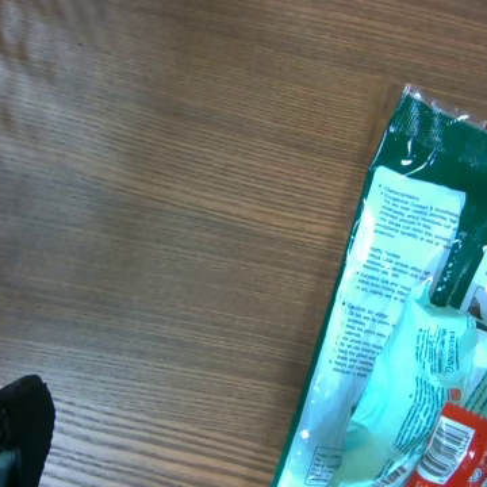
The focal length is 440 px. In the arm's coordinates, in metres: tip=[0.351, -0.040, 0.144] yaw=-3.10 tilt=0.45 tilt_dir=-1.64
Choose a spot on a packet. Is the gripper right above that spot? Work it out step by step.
Packet: at (472, 230)
Spot straight below the gripper: (265, 302)
Error right in the picture: about 0.114 m
Error up in the picture: about 0.041 m
Picture right, in the arm's axes = (cos(yaw), sin(yaw)) = (cos(-3.10), sin(-3.10)) = (-0.999, -0.042)
Picture up, in the arm's axes = (-sin(yaw), cos(yaw)) = (0.042, -0.999)
Move = error right * picture right + error up * picture up = 0.114 * (-0.999, -0.042) + 0.041 * (0.042, -0.999) = (-0.112, -0.046) m
New position = tip + move = (0.351, -0.040) + (-0.112, -0.046) = (0.239, -0.086) m
Length of the move = sqrt((-0.112)^2 + (-0.046)^2) = 0.121 m
Lined up (within 0.02 m)? 0.121 >= 0.02, so no
